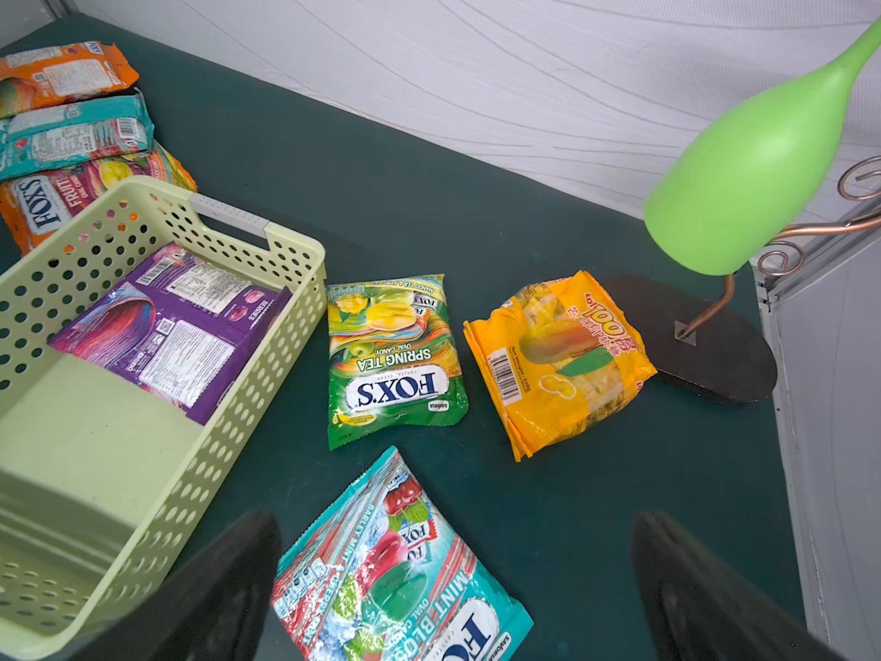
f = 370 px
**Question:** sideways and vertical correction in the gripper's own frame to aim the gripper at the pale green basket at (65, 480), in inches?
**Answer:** 12.3 to the left, 6.0 down

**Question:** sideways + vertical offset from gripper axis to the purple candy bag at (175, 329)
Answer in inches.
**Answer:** 10.4 to the left, 2.9 down

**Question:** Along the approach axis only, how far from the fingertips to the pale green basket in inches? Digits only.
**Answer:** 5.9

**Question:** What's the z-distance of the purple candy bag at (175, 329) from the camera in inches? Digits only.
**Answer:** 13.8

